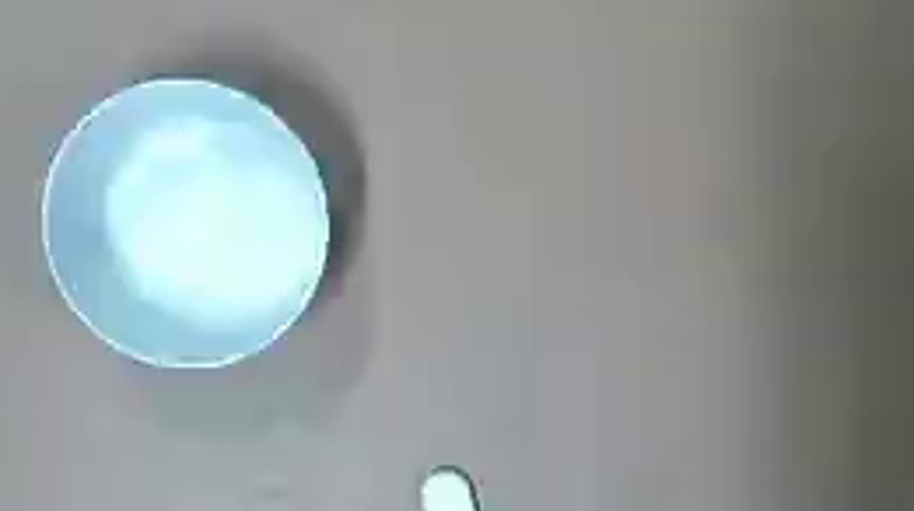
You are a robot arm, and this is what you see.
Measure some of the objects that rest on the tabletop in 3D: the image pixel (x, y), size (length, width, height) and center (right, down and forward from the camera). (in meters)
- light blue bowl: [187, 222]; [0.119, 0.116, 0.028]; [-0.115, -0.013, 0.610] m

